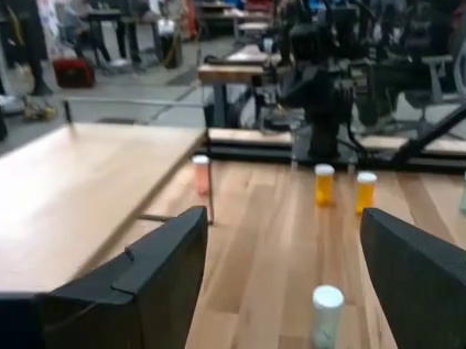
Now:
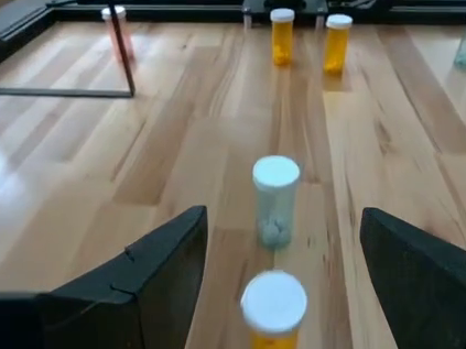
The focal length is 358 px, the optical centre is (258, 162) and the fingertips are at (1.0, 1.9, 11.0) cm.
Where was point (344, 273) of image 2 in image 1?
out of view
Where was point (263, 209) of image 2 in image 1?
[315, 321]
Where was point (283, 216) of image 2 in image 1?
[330, 327]
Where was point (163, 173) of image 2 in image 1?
[240, 287]
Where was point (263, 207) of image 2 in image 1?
[318, 320]
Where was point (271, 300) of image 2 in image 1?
out of view
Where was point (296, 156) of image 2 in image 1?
[338, 283]
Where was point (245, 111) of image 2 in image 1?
[296, 242]
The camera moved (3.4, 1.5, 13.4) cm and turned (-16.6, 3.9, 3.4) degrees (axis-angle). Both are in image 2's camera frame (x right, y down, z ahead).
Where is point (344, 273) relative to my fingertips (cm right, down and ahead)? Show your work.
Match in image 1: out of view, so can't triangulate
Depth by eye ≈ 22.5 cm
Right of the camera = (x - centre x) · depth / focal length = (344 - 258) · 22.5 / 358 = 5.4 cm
Down from the camera = (y - centre y) · depth / focal length = (273 - 162) · 22.5 / 358 = 7.0 cm
From the fingertips = (right, down, depth) - fingertips = (5.4, 7.0, 22.5) - (1.0, 1.9, 11.0) = (4.4, 5.1, 11.5) cm
Between the fingers? no
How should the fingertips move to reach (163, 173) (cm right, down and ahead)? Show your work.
Match in image 1: (240, 287)
Lens distortion: small
Corrected for the turn = (240, 287) rotated by (16.6, -3.9, -3.4) degrees = (221, 180)
Disparity in x = 221 - 163 = 58 px
Pixels from centre = 221 - 258 = -37 px
Depth = (focal length · move right - pixels from centre · move ahead) / disparity = (358 · 3.4 - (-37) · 13.4) / 58 = (1217.2 - (-495.8)) / 58 = 1713 / 58 = 29.5 cm
Right of the camera = (x - centre x) · depth / focal length = (163 - 258) · 29.5 / 358 = -7.8 cm
Down from the camera = (y - centre y) · depth / focal length = (173 - 162) · 29.5 / 358 = 0.9 cm
From the fingertips = (right, down, depth) - fingertips = (-7.8, 0.9, 29.5) - (1.0, 1.9, 11.0) = (-8.8, -1.0, 18.5) cm
Between the fingers? no
